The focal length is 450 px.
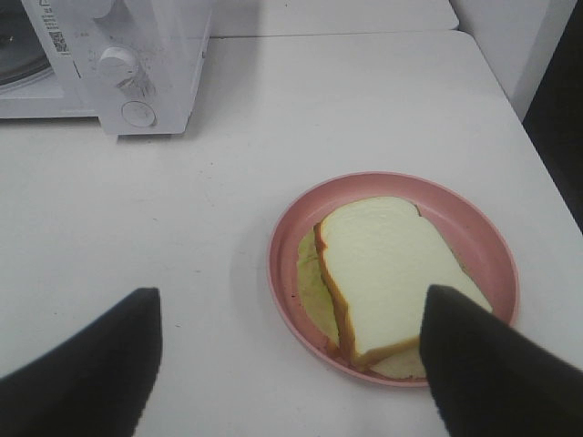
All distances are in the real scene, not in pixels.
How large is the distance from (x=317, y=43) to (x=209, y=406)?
1.747ft

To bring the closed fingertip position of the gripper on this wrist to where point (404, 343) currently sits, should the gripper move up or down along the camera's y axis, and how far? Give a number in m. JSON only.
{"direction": "down", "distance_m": 0.070}

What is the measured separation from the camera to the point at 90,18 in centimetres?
42.2

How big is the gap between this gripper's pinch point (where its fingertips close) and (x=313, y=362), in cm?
26.1

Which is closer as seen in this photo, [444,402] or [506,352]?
[506,352]

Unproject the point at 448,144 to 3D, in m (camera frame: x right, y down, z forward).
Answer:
(0.183, -0.066, 0.532)

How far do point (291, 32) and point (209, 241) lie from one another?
410 mm

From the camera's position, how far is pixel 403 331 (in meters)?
0.33

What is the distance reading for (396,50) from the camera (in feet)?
2.19

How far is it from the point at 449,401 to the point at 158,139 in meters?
0.50

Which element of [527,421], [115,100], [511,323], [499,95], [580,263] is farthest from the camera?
[499,95]

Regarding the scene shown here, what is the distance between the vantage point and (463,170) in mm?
502

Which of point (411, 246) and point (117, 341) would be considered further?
point (411, 246)

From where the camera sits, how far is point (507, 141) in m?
0.53

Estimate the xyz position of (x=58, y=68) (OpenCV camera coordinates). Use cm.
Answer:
(-23.5, -13.4, 46.3)

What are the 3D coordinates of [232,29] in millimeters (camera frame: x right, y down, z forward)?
(-92, -270, 719)

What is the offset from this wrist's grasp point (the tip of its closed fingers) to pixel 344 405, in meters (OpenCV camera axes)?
(0.039, 0.121, 0.219)

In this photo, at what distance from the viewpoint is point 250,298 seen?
402 mm

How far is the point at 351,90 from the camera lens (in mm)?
607

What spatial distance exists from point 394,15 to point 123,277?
0.58 metres

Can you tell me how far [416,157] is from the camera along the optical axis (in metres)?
0.52

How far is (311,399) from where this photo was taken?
0.34 meters

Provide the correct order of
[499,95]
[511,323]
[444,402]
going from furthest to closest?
[499,95], [511,323], [444,402]

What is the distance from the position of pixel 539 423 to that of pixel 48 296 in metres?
0.43

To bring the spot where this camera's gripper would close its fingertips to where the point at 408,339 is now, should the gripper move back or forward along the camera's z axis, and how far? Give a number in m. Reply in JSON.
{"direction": "forward", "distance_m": 0.202}

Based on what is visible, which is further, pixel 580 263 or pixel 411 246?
pixel 580 263

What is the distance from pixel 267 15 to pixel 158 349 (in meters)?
0.71
